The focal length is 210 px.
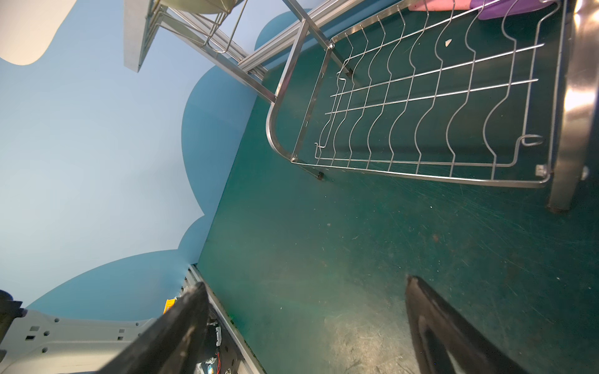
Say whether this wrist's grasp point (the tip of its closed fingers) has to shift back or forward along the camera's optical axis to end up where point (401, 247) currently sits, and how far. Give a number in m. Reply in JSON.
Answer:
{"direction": "forward", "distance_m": 0.186}

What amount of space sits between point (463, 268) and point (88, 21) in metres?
0.905

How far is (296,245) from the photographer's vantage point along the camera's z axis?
0.413 meters

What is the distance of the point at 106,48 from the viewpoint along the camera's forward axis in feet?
1.833

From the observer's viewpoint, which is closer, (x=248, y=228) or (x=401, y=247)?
(x=401, y=247)

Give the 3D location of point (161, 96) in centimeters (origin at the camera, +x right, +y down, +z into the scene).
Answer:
(-43.3, -21.6, 64.7)

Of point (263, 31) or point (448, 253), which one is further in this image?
point (263, 31)

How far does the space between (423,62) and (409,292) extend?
14.24 inches

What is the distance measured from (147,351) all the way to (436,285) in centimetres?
27.9

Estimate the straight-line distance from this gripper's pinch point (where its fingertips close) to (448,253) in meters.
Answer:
0.230

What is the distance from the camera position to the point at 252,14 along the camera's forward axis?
61.9 cm

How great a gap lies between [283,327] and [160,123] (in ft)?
2.070

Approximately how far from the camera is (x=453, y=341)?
69mm

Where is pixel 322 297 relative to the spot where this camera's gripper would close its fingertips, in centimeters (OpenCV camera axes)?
(3.4, 13.9, 24.3)

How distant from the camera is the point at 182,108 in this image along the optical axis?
68.6 centimetres

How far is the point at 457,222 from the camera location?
9.71 inches

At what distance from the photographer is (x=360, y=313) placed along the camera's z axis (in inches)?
11.39

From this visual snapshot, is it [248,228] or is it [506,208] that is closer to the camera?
[506,208]

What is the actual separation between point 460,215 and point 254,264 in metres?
0.412

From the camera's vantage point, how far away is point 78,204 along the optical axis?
21.45 inches

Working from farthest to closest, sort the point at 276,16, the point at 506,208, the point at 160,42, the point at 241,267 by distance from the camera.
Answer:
1. the point at 160,42
2. the point at 276,16
3. the point at 241,267
4. the point at 506,208

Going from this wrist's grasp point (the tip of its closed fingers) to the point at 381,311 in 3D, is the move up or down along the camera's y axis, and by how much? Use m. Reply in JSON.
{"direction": "down", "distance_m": 0.119}

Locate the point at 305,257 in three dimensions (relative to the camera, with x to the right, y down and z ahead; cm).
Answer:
(0.8, 14.8, 38.8)

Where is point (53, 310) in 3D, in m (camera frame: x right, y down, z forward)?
(-0.622, 0.327, 0.528)

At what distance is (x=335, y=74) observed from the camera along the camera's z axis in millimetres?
502

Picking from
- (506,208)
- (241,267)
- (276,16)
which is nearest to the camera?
(506,208)

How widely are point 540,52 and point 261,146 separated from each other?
578 millimetres
